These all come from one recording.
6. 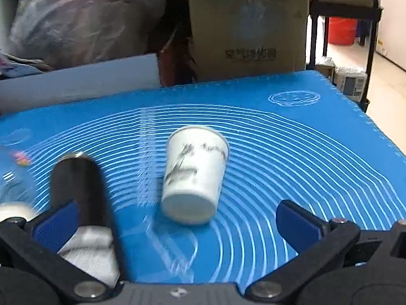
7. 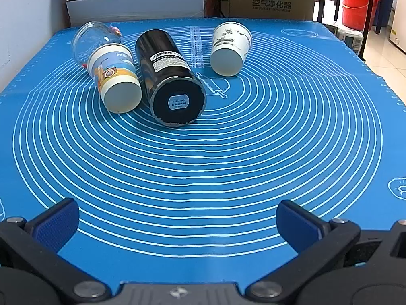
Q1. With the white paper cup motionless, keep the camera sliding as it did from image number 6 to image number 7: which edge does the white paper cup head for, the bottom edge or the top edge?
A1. the top edge

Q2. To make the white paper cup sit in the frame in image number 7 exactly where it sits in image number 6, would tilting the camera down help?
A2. no

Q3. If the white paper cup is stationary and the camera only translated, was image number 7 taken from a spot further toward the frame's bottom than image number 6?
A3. yes

